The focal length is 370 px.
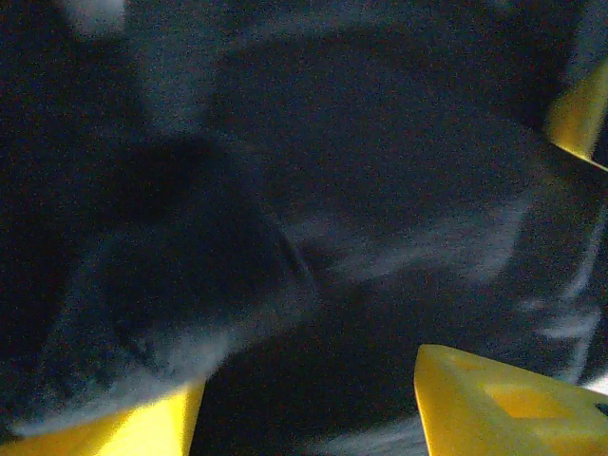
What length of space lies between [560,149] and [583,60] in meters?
0.037

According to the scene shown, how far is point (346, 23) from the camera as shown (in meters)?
0.127

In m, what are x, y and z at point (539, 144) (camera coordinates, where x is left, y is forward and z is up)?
(-0.094, 0.146, 0.033)

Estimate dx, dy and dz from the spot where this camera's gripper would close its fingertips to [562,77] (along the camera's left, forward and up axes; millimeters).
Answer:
(-102, 53, 94)

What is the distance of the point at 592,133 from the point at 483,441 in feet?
0.383

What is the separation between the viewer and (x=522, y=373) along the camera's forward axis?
0.239ft

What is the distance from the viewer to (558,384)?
6.9 centimetres

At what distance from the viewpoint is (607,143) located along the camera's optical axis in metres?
0.122

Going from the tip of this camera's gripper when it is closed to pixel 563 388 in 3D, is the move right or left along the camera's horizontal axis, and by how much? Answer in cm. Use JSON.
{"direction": "right", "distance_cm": 4.7}

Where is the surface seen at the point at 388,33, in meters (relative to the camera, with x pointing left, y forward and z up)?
(-0.030, 0.131, 0.069)

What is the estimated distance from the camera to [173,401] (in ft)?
0.246

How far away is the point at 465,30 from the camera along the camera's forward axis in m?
0.139

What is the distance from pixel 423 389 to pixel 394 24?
12.0 cm

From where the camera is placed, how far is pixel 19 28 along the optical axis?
103mm

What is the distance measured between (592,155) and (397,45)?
77mm

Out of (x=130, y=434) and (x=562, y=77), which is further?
(x=562, y=77)

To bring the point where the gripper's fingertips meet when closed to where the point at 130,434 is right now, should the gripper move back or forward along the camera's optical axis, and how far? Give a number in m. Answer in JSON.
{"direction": "back", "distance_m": 0.035}

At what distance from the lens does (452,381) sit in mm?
71

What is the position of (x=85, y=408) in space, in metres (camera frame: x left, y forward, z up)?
(0.037, 0.062, -0.031)

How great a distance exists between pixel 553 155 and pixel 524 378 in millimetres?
110

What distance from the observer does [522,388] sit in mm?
69

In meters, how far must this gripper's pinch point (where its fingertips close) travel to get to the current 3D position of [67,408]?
0.052

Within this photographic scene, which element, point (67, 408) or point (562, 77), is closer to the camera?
point (67, 408)
